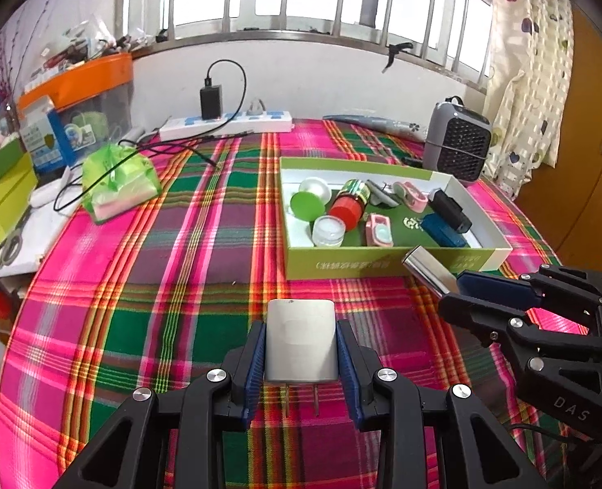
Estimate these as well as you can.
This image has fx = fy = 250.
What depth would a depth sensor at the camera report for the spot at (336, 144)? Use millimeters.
413mm

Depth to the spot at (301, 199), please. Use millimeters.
227mm

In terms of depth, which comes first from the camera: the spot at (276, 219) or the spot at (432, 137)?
the spot at (276, 219)

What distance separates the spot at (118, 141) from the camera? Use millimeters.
443mm

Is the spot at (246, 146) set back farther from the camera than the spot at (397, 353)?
yes

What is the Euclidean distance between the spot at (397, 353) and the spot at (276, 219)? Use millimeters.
161mm

